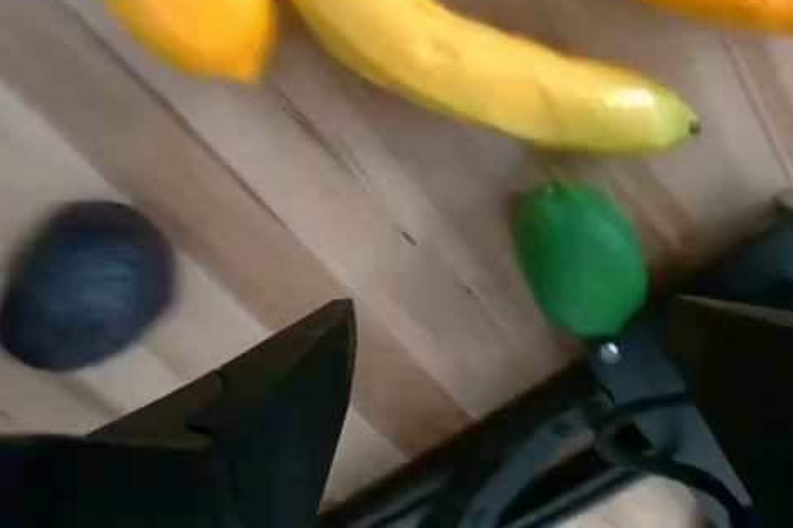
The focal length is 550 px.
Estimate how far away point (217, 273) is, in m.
0.242
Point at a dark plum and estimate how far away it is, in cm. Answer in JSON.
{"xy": [84, 286], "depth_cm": 20.6}
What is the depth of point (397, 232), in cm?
24.1
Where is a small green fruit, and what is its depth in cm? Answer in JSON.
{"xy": [578, 256], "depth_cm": 20.2}
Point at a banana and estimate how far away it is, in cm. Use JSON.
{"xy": [454, 47], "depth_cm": 17.4}
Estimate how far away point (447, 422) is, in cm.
28.8
